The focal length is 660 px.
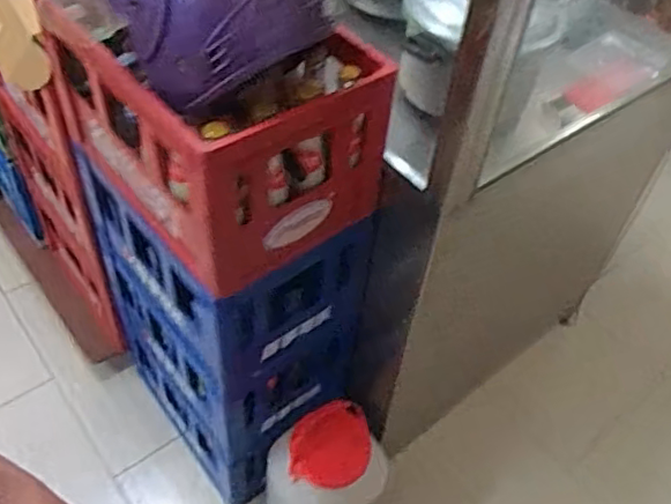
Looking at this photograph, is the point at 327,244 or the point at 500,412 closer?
the point at 327,244

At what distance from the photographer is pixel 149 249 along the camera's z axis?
106.1cm

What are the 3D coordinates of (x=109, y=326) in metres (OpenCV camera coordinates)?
(-0.553, 0.182, 1.641)

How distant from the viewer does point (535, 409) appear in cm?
166.3

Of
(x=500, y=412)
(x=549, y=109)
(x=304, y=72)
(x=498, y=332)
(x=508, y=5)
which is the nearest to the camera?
(x=508, y=5)

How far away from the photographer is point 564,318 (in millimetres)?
1901

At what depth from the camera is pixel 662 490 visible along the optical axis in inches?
60.00

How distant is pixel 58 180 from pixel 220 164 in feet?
2.45

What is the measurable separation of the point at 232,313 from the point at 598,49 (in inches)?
32.08

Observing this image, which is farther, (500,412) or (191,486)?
(500,412)

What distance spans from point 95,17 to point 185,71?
0.969ft

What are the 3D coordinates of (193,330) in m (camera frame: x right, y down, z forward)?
(-0.227, 0.124, 1.068)

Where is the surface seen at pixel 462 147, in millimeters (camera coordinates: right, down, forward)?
(160, -132, 827)

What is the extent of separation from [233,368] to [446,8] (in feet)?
2.24

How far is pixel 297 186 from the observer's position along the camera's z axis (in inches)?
33.99

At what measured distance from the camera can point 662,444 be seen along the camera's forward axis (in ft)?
5.23

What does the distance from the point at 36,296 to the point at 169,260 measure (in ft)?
3.27

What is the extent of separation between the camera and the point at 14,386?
1.68 meters

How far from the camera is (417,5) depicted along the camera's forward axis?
3.437 feet

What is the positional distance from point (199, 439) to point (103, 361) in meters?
0.34

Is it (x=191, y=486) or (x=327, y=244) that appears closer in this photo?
(x=327, y=244)

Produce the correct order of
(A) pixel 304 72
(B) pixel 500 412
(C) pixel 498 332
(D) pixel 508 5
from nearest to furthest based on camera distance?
(D) pixel 508 5 → (A) pixel 304 72 → (C) pixel 498 332 → (B) pixel 500 412

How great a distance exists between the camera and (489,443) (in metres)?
1.61
